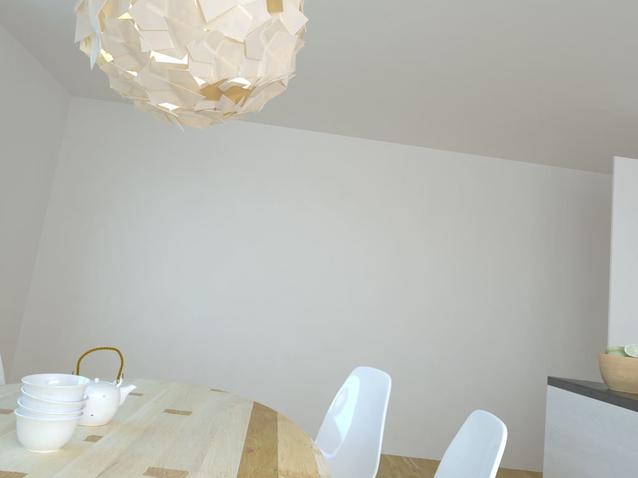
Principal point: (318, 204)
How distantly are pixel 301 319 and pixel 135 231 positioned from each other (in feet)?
5.36

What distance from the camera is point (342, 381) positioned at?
4.70 meters

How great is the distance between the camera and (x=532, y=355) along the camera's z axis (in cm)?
486

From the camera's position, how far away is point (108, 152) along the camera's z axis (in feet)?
16.0

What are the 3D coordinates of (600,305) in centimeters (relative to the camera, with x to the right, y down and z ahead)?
(255, 92, 498)

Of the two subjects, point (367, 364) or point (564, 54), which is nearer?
point (564, 54)

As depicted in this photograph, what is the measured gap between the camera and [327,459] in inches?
93.3

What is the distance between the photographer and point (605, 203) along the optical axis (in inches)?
203

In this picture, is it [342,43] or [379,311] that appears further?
[379,311]

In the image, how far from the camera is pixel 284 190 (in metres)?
4.95

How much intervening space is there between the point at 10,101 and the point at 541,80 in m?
3.63

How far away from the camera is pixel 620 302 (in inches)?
142

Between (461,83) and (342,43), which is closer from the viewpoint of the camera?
(342,43)

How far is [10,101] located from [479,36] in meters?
3.21

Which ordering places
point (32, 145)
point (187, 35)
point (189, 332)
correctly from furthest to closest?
point (189, 332)
point (32, 145)
point (187, 35)

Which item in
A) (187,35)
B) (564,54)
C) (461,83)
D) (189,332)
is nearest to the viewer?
(187,35)

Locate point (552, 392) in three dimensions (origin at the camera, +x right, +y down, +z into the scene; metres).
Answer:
(1.08, 0.87, 2.55)

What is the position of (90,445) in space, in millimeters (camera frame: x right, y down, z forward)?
(-562, 595, 1356)

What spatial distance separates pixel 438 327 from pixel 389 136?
174cm

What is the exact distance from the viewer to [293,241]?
487cm

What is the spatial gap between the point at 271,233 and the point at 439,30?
8.04ft

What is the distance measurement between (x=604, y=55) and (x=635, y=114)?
3.11 feet

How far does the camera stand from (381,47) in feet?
10.9
